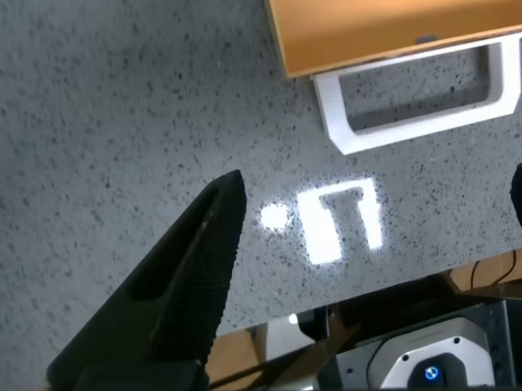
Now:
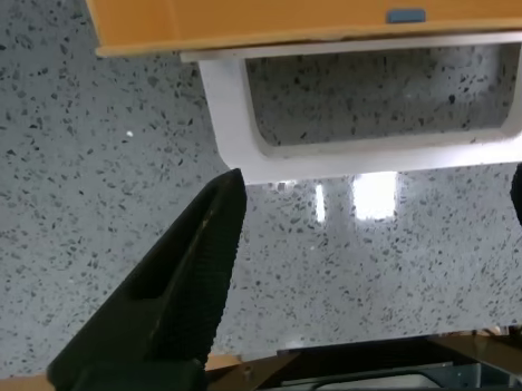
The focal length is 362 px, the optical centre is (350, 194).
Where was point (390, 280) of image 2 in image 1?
[433, 223]
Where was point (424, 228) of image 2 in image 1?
[450, 180]
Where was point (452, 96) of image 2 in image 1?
[452, 87]
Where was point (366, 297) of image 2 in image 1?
[418, 240]
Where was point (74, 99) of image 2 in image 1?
[221, 123]
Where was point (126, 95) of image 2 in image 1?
[254, 115]
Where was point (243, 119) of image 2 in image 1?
[342, 112]
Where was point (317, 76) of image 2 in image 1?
[370, 86]
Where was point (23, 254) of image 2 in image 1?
hidden
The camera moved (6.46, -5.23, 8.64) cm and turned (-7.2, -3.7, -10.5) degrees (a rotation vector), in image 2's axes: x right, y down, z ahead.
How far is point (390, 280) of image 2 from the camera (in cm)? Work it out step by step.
In image 1: (433, 223)
Lens distortion: small
With the camera's turn undone = (433, 223) rotated by (7.2, 3.7, 10.5) degrees = (455, 195)
Disparity in y = 195 − 280 = -85 px
Pixels from centre = 195 − 194 = 1 px
Depth = (focal length × move down − pixels from centre × move ahead) ÷ disparity = (362 × (-5.23) − 1 × 8.64) ÷ (-85) = (-1893.26 − 8.64) ÷ (-85) = -1901.9 ÷ (-85) = 22.4 cm
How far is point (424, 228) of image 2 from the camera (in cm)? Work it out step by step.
In image 1: (450, 180)
Lens distortion: small
With the camera's turn undone = (450, 180) rotated by (7.2, 3.7, 10.5) degrees = (482, 155)
Disparity in y = 155 − 228 = -73 px
Pixels from centre = 155 − 194 = -39 px
Depth = (focal length × move down − pixels from centre × move ahead) ÷ disparity = (362 × (-5.23) − (-39) × 8.64) ÷ (-73) = (-1893.26 − (-336.96)) ÷ (-73) = -1556.3 ÷ (-73) = 21.3 cm
